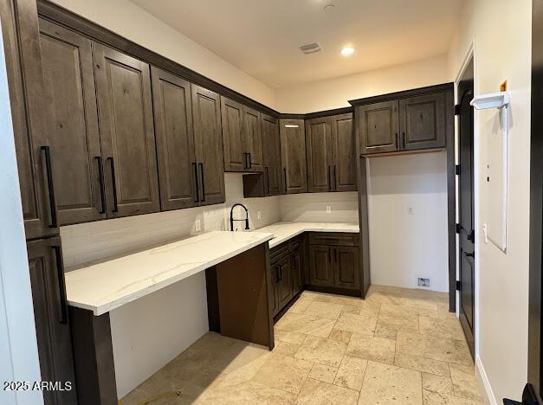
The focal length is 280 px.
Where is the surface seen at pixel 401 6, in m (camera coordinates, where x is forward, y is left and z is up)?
(2.39, -1.11, 1.68)

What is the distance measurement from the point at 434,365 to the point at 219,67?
11.7 feet

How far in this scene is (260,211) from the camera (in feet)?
12.8

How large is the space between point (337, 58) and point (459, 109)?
4.83 ft

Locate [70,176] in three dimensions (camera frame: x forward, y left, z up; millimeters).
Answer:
(1502, 1079, 137)

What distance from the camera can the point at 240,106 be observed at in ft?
9.81

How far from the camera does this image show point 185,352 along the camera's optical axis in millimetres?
2631

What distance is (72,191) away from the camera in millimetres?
1510

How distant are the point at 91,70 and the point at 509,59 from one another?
2.18 m

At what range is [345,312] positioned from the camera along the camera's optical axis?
324 centimetres

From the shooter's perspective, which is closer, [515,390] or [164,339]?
[515,390]

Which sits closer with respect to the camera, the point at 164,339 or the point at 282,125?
the point at 164,339

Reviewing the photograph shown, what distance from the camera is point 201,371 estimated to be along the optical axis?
7.72 feet

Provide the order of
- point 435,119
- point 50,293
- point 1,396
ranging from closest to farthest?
point 1,396, point 50,293, point 435,119

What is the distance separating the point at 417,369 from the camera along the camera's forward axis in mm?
2250

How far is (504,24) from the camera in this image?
4.55ft

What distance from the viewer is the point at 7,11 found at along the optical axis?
42.6 inches

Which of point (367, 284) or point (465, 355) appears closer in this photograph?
point (465, 355)

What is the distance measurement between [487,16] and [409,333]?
104 inches

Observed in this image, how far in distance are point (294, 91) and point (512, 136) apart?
11.1 feet

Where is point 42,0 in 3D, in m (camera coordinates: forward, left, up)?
(1.38, 1.13, 1.00)

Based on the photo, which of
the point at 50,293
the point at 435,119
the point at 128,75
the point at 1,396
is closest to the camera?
the point at 1,396

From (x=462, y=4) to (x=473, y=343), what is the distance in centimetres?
286
